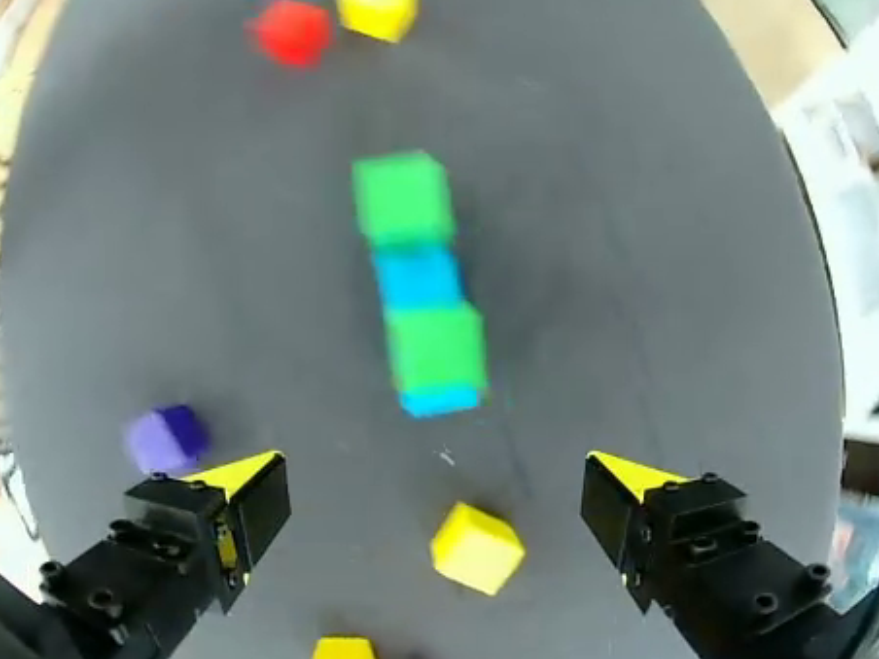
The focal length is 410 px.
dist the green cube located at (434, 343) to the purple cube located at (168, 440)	0.142 m
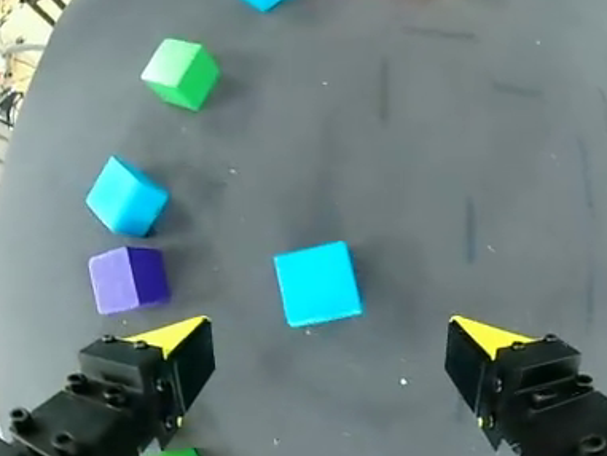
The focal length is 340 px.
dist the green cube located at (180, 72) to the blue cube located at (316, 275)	0.126 m
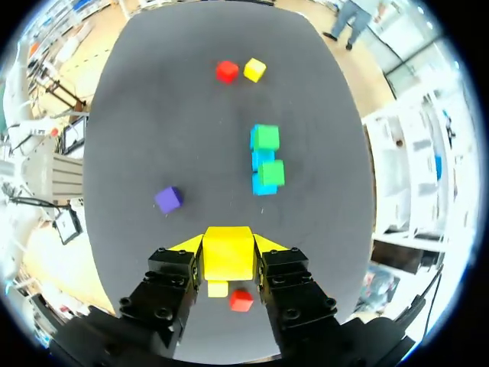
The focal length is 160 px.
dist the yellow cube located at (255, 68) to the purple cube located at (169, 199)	0.275 m
